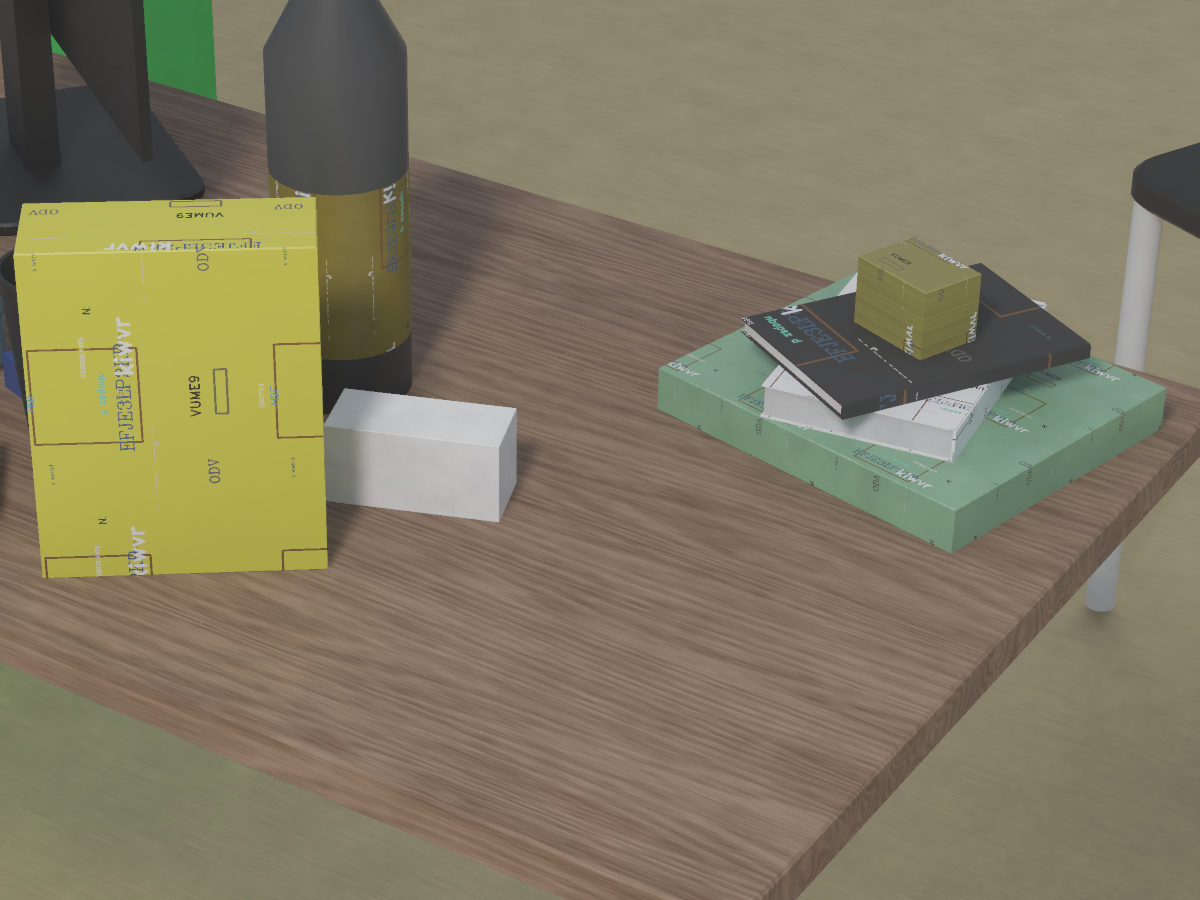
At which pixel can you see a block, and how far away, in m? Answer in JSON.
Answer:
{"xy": [420, 454], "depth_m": 1.781}

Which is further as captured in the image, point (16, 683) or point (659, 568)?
point (16, 683)

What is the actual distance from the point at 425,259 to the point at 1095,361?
48.1cm

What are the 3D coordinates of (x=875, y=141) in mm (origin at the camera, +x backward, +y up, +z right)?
(-3800, 393, 351)

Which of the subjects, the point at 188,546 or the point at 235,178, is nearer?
the point at 188,546

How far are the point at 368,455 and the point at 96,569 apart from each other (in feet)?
0.580

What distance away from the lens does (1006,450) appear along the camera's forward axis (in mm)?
1818

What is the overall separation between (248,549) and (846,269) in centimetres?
184.3

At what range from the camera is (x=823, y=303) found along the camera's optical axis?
191.1cm

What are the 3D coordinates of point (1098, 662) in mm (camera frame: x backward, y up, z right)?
(-2799, -199, 468)

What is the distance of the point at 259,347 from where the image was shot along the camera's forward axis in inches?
65.66

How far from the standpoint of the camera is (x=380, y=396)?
1.817 metres

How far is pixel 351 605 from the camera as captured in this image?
1715 millimetres

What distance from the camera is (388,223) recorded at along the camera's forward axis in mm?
1850

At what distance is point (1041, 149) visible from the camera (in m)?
3.789

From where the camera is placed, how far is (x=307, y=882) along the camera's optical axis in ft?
8.193

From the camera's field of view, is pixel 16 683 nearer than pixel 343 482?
No

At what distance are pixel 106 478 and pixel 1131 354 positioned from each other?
1288mm

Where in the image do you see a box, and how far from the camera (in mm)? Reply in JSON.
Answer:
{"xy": [917, 298], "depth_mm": 1830}
